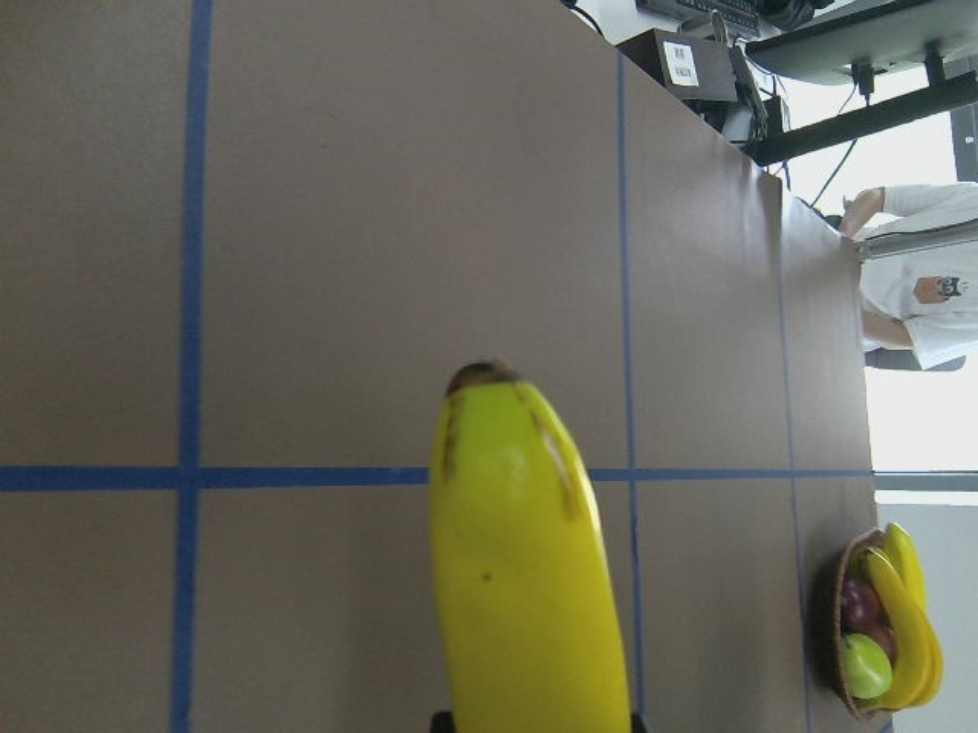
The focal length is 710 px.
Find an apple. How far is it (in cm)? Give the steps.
Pixel: (867, 671)
Opposite edges: (867, 636), (867, 698)
Span in pixels = 698 − 636 = 62 px
Physical span ≈ 7.8 cm
Distance = focal length × physical span ÷ span in pixels = 710 × 7.8 ÷ 62 = 89.3 cm
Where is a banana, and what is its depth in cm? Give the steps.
Pixel: (527, 617)
Opposite edges: (432, 565), (602, 540)
Span in pixels = √((602 − 432)² + (565 − 540)²) = 172 px
Physical span ≈ 3.7 cm
Distance = focal length × physical span ÷ span in pixels = 710 × 3.7 ÷ 172 = 15.3 cm
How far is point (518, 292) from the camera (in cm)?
51.5
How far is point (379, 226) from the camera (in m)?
0.422
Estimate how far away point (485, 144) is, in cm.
50.2
